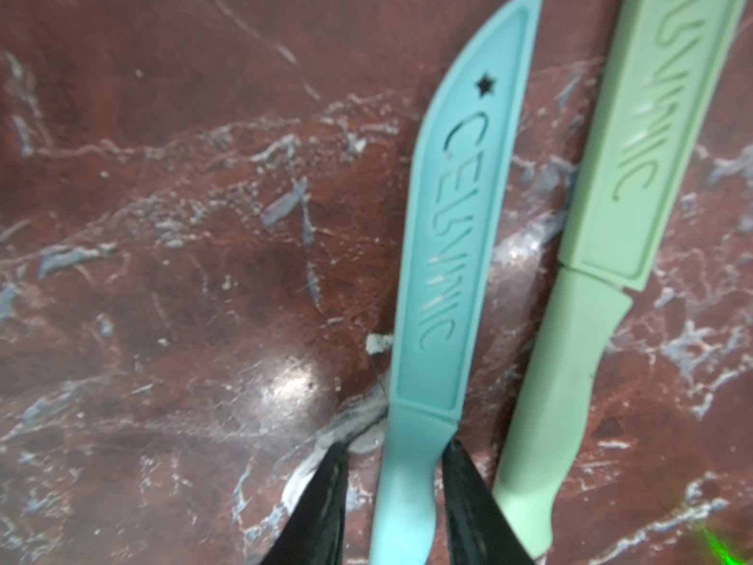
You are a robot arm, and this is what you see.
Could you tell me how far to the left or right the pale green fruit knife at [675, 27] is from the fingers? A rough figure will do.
0.05 m right
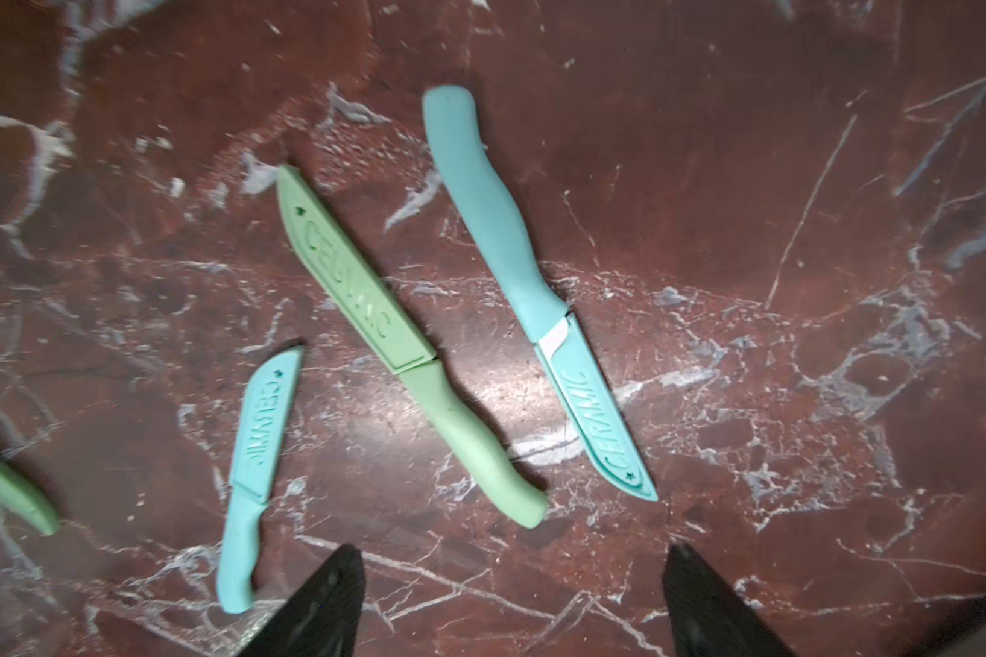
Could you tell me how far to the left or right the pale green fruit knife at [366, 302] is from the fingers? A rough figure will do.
0.06 m left
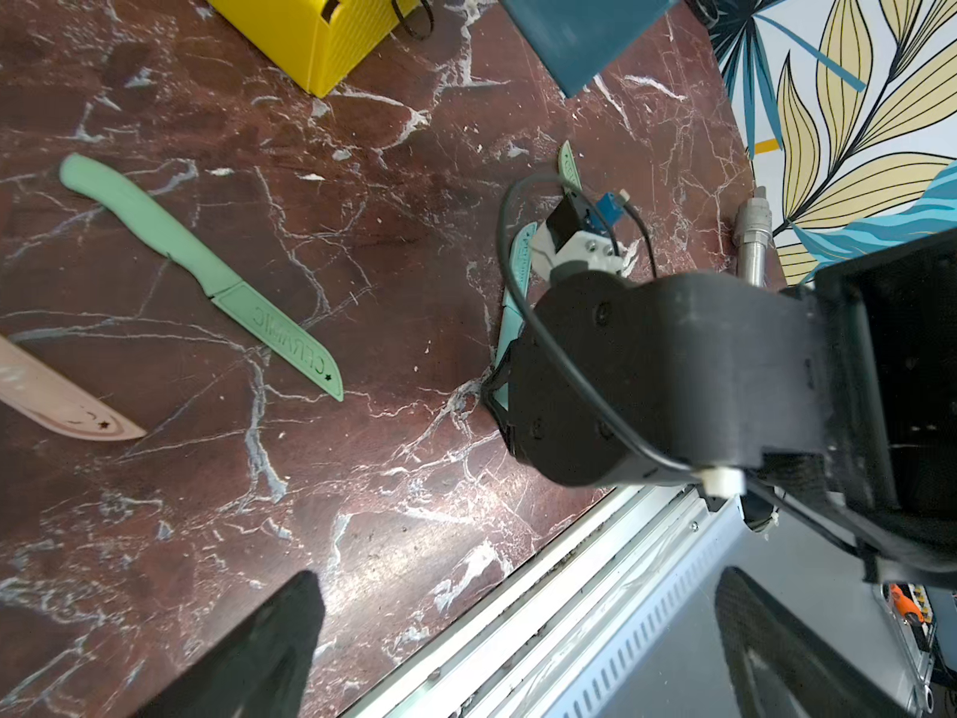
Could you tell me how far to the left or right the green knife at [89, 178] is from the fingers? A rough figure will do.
0.21 m left
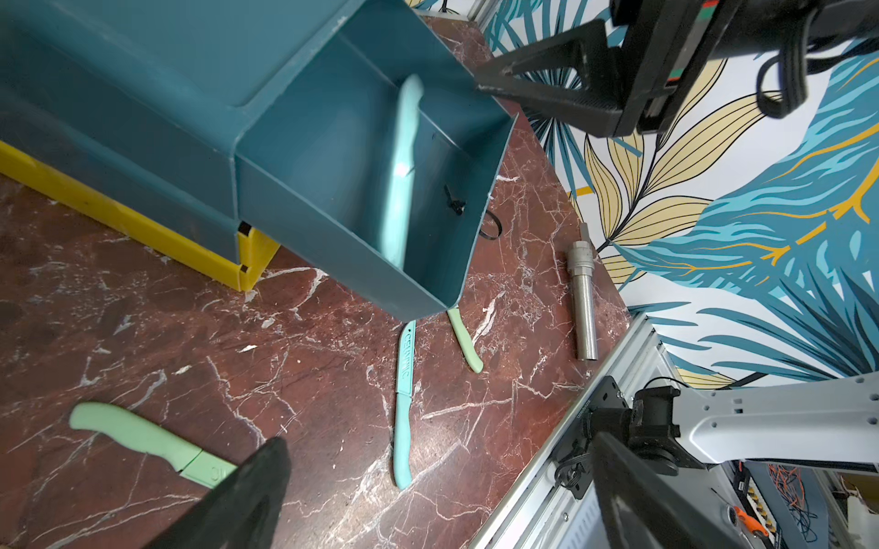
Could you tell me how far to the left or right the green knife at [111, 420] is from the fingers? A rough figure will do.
0.25 m left
